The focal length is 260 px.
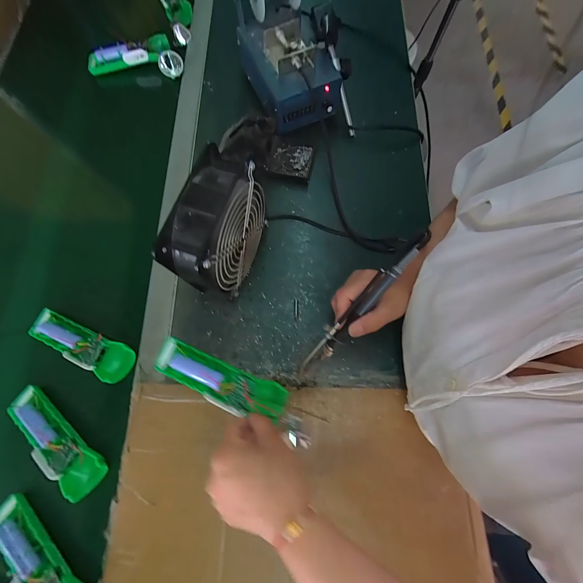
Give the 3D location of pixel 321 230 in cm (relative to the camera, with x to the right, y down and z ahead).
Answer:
(4.7, -9.7, 41.2)

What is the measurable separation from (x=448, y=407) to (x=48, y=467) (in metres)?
0.45

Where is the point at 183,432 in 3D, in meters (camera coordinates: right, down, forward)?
(-0.138, 0.182, 0.335)

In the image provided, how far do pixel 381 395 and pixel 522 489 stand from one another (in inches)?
6.34

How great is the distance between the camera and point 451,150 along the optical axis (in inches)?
43.85

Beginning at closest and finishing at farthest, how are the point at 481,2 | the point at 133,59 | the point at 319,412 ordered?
the point at 319,412 → the point at 133,59 → the point at 481,2

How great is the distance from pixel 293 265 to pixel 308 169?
16.3cm

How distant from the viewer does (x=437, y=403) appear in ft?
0.80

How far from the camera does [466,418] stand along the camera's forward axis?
22.1 cm

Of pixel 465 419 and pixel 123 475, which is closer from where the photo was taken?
pixel 465 419

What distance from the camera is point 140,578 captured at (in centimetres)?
29.0

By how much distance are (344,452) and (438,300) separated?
21.6 cm

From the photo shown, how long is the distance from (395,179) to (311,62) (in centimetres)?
23.1

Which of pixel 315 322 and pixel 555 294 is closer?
pixel 555 294

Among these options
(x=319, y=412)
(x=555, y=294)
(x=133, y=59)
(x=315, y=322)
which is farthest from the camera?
(x=133, y=59)

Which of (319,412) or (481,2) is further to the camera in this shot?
(481,2)

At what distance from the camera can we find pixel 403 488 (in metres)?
0.31

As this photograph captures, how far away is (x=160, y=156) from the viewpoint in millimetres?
645

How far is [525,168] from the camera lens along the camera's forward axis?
211mm

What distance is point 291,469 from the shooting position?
0.22 meters

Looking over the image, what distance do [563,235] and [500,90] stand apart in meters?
1.26

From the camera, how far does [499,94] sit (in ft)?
3.31

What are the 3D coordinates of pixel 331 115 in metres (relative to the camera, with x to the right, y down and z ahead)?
(0.066, -0.289, 0.428)
